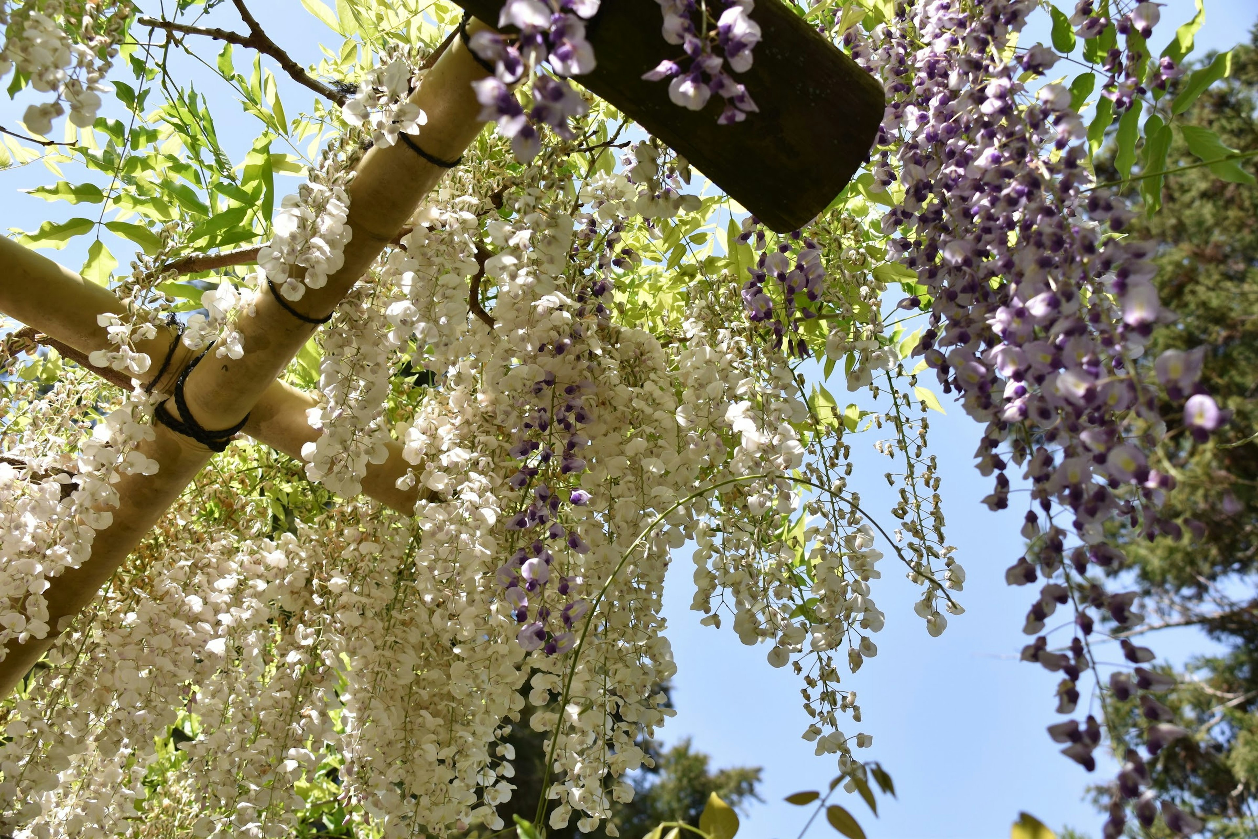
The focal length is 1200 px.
- What's the camera's distance to the black cord wrapping at (191, 423)? No need to be exact.
- 1052 mm
- The thin branch at (232, 258) from the bare twig at (252, 43), distance? No need to be exact.
- 210 mm
- how far away is the thin branch at (232, 258) from the camera in this shot
No need to be exact.
- 1155 mm
- For this image, determine the depth of the bare twig at (252, 43). No need to be exact.
- 1050 mm
- Please estimate how far the black cord wrapping at (191, 423) lies from point (284, 420). No need to be exact.
- 90 mm
